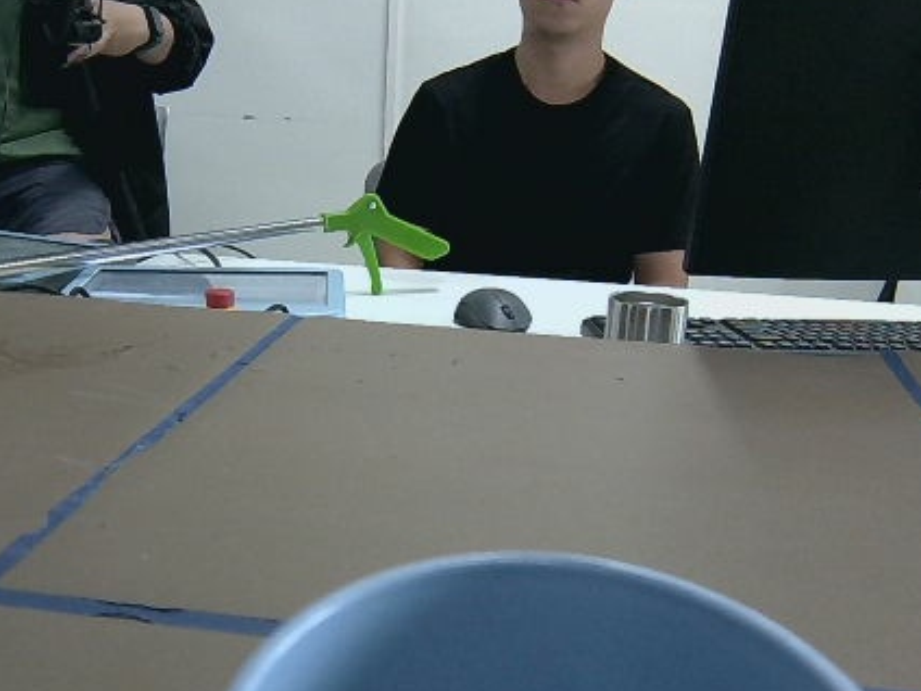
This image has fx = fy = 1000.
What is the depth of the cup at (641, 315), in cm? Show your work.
True size ≈ 5.6 cm
Edges: (606, 313), (686, 319)
Size in the image = √((686 − 606)² + (319 − 313)²) = 80 px
Depth = focal length × true size / size in the image = 1000 × 5.6 / 80 = 70.0 cm
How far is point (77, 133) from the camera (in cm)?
170.1
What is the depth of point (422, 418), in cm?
52.1
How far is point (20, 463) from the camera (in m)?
0.443
